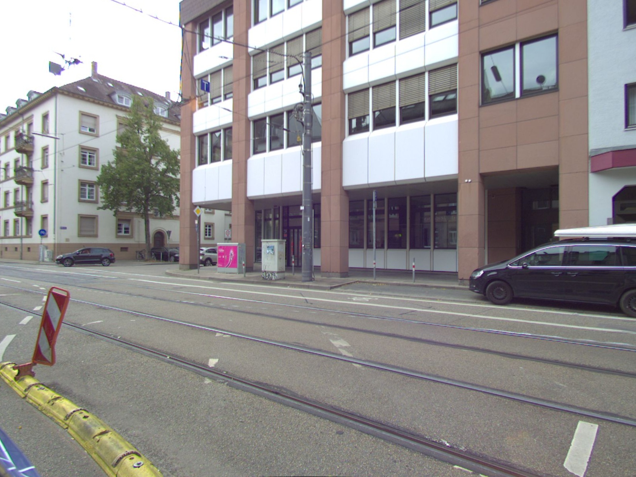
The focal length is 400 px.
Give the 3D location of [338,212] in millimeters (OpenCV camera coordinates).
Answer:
(883, -1063, 16898)

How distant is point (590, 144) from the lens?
11.6 m

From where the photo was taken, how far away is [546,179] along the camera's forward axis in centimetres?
1464

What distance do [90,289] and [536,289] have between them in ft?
46.4

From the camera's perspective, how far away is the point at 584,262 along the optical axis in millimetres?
9583

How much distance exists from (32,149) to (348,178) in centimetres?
3741

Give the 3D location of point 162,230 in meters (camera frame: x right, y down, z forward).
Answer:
(-17.10, -0.86, 43.30)

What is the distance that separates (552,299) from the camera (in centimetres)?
1001

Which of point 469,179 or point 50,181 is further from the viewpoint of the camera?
point 50,181

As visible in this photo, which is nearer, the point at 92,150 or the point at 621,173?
the point at 621,173

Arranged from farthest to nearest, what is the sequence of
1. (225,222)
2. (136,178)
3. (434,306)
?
(225,222), (136,178), (434,306)

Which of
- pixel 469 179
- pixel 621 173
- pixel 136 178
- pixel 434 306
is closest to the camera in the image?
pixel 434 306

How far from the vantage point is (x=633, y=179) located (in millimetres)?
11047

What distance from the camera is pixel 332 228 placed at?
17118 millimetres

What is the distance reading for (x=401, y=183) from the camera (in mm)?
15403

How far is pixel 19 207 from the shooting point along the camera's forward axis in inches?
1517

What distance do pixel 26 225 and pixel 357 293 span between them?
41.2 meters

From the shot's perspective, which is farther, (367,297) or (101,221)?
(101,221)

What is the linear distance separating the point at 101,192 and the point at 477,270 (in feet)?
123

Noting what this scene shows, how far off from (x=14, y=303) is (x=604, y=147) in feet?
54.8

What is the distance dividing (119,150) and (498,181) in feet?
121

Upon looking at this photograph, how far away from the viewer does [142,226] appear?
4146 centimetres

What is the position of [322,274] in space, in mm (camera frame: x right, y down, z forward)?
(220, 1729, 19949)
